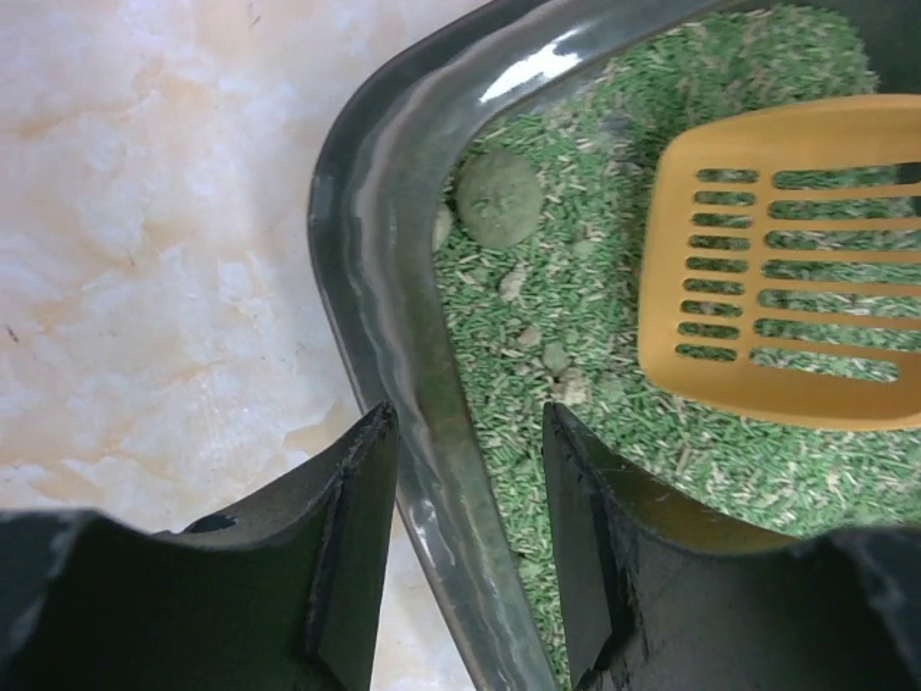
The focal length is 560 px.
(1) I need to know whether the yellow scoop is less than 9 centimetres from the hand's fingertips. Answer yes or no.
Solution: No
